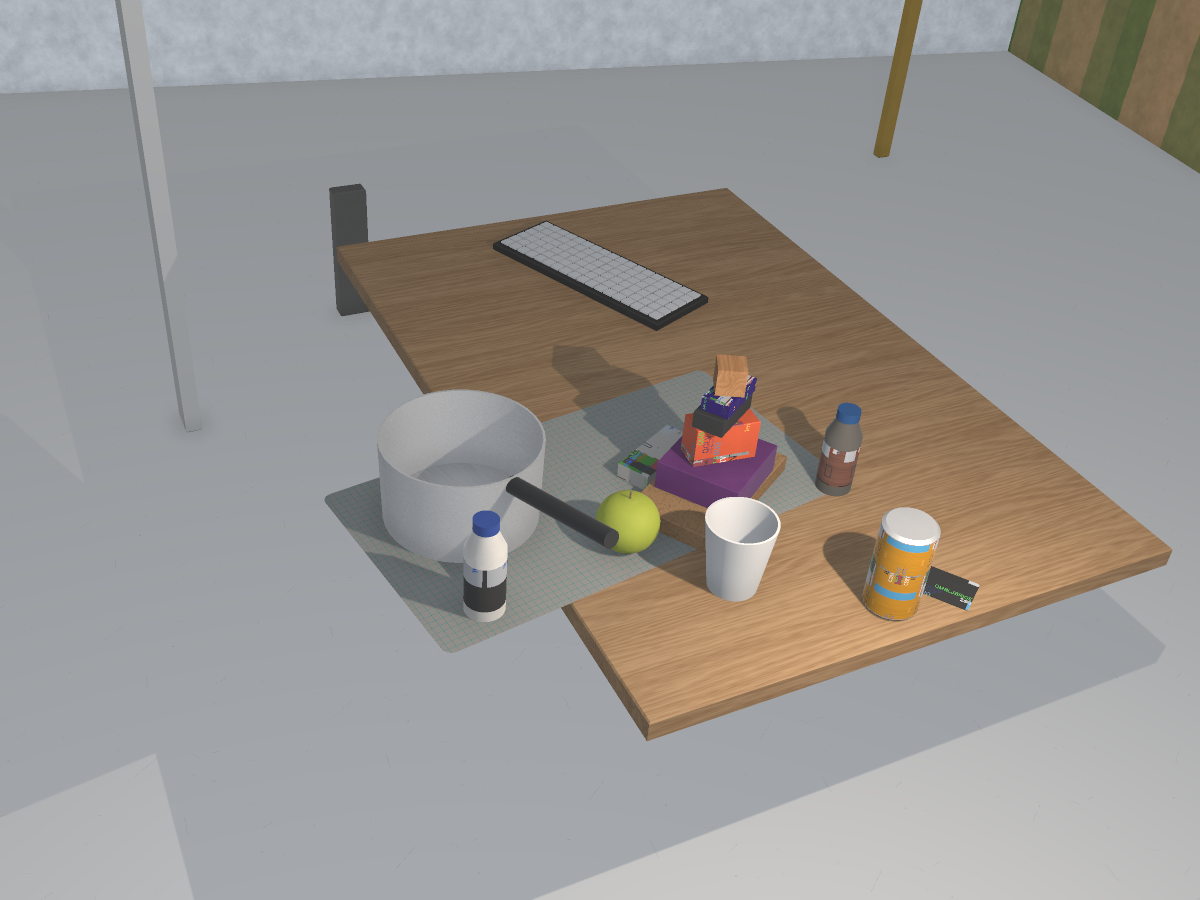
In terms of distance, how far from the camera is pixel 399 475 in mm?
1452

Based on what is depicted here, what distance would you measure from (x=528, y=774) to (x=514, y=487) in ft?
2.966

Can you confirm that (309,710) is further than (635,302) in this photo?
Yes

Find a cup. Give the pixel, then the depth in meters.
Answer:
(737, 560), 1.434 meters

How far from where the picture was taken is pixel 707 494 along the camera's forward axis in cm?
156.8

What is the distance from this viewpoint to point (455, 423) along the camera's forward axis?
1.617m

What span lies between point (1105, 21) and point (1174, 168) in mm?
737

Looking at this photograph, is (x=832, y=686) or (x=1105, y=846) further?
(x=832, y=686)

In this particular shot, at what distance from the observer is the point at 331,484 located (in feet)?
9.148

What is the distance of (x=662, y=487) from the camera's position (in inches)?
63.00

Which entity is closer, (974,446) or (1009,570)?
(1009,570)

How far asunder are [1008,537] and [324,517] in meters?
1.547

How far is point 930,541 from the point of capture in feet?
4.618

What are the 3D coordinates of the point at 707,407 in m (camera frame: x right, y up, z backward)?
(0.130, 0.051, -1.533)

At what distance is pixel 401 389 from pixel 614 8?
2409 millimetres

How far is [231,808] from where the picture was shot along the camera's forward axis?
2089mm

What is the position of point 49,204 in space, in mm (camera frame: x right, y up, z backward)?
(-1627, 726, -3755)

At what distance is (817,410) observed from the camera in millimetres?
1818

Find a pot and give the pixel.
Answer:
(467, 456)
